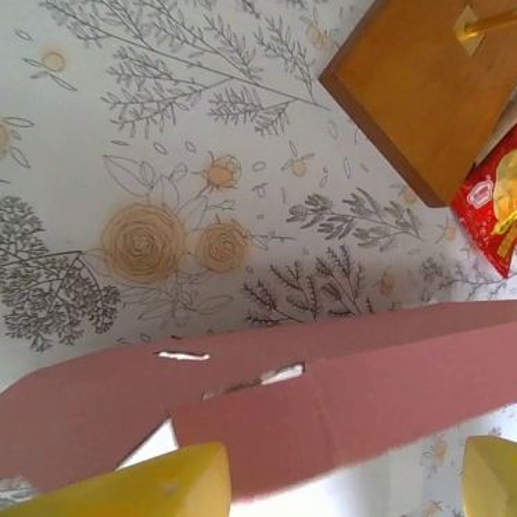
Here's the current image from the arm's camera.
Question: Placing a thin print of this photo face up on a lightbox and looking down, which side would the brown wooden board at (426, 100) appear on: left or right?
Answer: right

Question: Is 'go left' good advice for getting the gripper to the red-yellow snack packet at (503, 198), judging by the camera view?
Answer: no

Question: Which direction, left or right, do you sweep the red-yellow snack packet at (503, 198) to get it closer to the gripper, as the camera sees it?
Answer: left

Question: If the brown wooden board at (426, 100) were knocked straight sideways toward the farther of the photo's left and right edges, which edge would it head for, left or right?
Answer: left

